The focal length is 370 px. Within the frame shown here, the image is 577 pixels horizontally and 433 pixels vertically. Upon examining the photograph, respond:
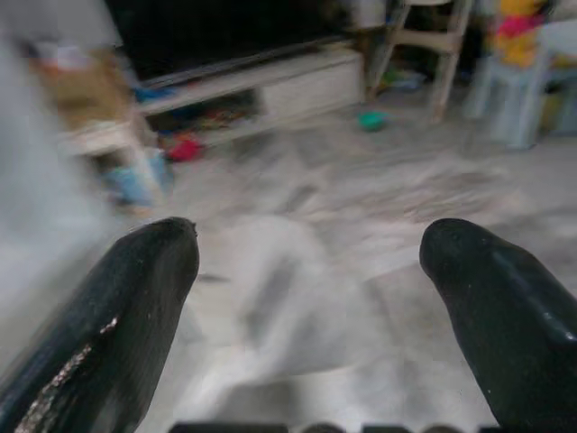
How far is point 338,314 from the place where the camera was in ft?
3.300

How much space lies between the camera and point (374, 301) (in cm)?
101.6

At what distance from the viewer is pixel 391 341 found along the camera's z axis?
0.922 m

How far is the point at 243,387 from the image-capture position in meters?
0.900

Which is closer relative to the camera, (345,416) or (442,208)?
(345,416)

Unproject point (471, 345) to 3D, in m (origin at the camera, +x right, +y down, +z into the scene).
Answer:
(0.039, 0.027, 0.078)

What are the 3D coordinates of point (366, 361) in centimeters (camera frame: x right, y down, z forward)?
(18.4, 35.3, 89.7)

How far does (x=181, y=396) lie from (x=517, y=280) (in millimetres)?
996

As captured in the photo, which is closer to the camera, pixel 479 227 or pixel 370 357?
pixel 479 227

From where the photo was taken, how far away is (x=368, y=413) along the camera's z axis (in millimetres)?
815

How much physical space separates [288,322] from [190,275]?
0.962 meters

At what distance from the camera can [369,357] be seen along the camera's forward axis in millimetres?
903

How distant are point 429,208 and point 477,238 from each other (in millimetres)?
1275

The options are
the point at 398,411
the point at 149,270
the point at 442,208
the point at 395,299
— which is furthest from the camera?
the point at 442,208

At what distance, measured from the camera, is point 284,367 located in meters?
0.919

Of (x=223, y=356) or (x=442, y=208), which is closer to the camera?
(x=223, y=356)

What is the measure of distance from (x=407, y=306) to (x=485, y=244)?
97.7 cm

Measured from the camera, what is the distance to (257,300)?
3.593 feet

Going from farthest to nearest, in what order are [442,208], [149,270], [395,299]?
[442,208]
[395,299]
[149,270]

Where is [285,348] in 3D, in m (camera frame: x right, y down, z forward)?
(-0.015, 0.344, 0.959)

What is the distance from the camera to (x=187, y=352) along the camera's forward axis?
3.291ft

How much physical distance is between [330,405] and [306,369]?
10.2cm
